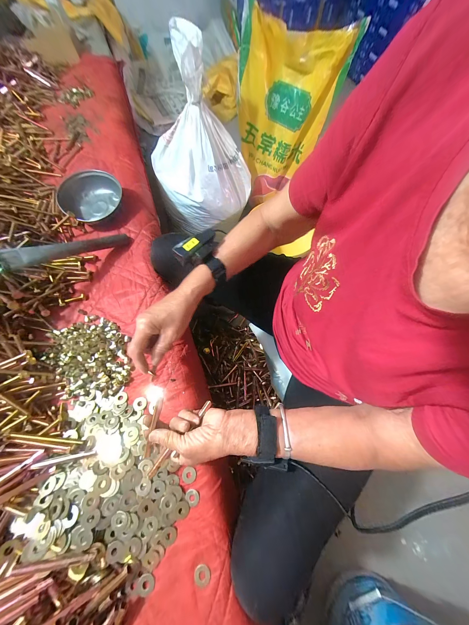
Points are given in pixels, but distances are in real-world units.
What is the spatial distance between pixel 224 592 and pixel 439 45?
588 millimetres

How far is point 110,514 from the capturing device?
0.288 metres

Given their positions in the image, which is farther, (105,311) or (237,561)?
(105,311)

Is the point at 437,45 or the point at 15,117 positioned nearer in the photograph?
the point at 437,45

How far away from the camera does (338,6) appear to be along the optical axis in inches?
56.22

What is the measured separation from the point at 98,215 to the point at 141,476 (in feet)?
1.830

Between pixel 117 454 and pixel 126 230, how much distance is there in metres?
0.459

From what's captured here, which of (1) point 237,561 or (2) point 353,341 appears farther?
(1) point 237,561

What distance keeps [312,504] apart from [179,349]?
326 millimetres

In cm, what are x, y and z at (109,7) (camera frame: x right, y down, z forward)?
(-71.0, -173.7, 118.6)

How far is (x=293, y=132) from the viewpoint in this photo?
65.9 centimetres

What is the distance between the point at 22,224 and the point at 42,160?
0.298 m

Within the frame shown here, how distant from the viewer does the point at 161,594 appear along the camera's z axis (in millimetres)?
275

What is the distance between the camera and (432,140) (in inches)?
6.11

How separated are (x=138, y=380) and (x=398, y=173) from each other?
0.445 m

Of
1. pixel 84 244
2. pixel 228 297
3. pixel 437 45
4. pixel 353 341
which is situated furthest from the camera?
pixel 228 297

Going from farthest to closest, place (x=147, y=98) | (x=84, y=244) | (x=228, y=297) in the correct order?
(x=147, y=98) > (x=228, y=297) > (x=84, y=244)

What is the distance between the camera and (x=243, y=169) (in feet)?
2.333

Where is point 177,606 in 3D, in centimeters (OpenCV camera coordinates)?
(-7.4, 38.3, 27.1)

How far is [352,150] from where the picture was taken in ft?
0.666

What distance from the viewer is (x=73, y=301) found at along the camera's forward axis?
17.13 inches

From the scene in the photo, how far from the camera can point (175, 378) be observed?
380mm

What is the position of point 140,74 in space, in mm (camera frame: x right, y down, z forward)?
(-695, -1753, 1537)
